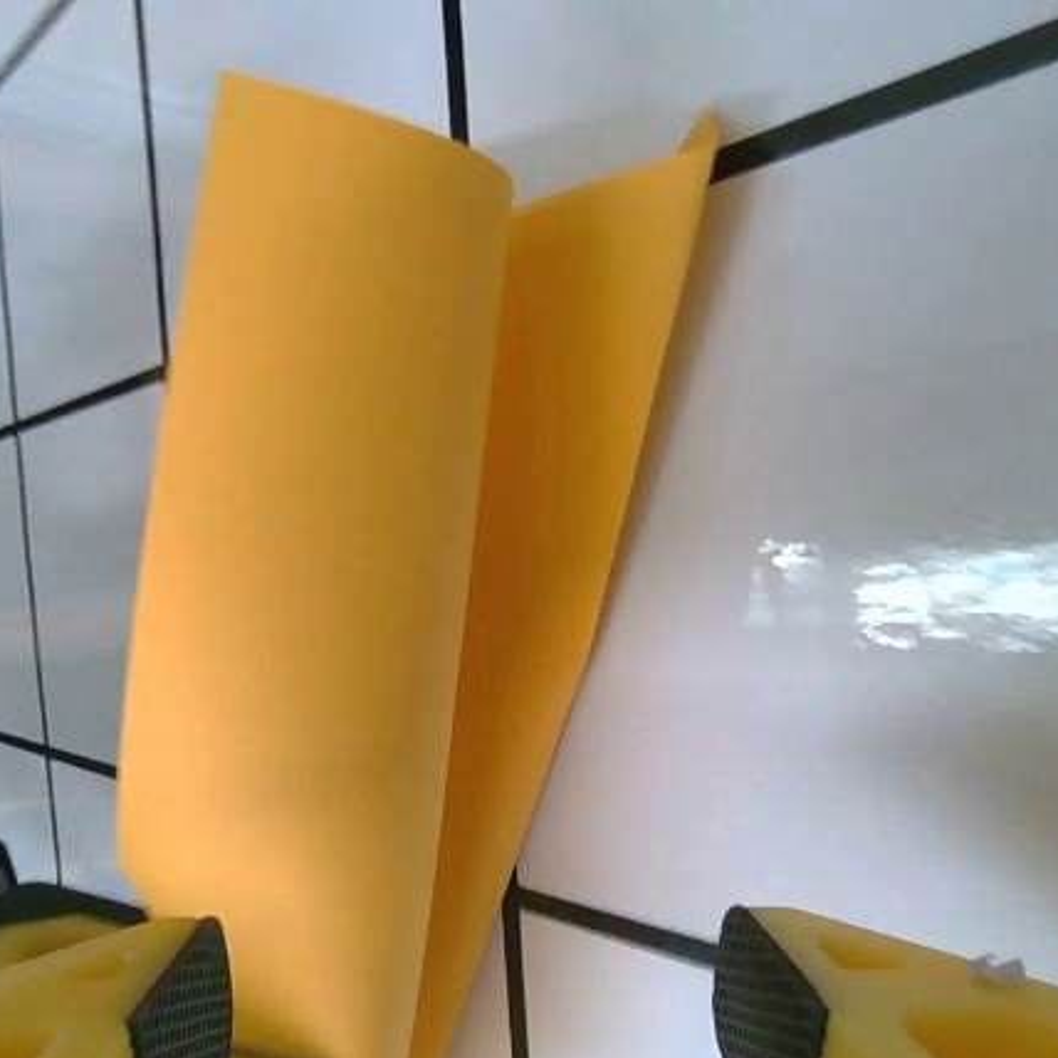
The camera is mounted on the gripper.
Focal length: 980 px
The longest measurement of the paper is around 11 cm.
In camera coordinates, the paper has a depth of 11 cm.
